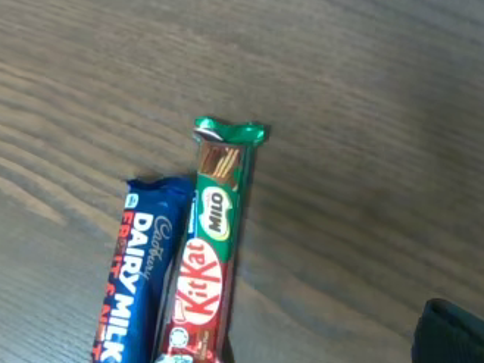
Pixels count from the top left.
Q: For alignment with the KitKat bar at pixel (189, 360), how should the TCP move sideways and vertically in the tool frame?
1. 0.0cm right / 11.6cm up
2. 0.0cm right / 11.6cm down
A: 2
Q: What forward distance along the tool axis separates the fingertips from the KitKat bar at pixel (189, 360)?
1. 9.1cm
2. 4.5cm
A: 1
